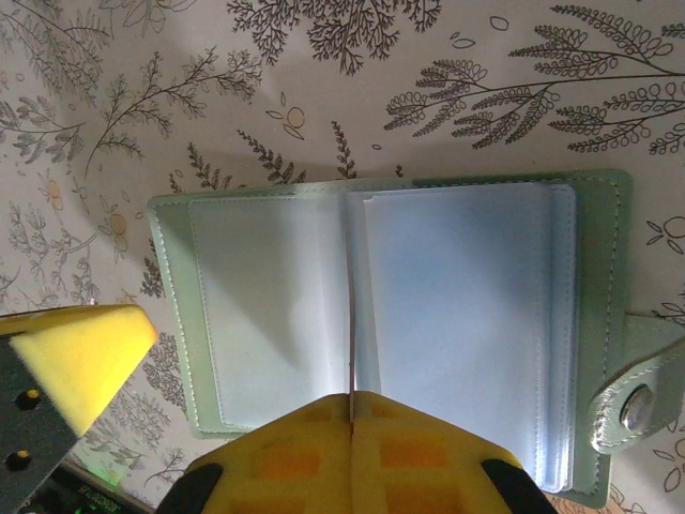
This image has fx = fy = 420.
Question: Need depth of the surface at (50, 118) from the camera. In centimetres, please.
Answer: 22.3 cm

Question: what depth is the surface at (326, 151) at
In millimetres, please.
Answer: 148 mm

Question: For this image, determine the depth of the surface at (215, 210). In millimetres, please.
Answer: 152 mm

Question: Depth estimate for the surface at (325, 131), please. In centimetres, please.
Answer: 14.7 cm

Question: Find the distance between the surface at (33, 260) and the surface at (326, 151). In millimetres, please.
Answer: 237 mm

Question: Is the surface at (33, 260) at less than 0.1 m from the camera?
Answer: no

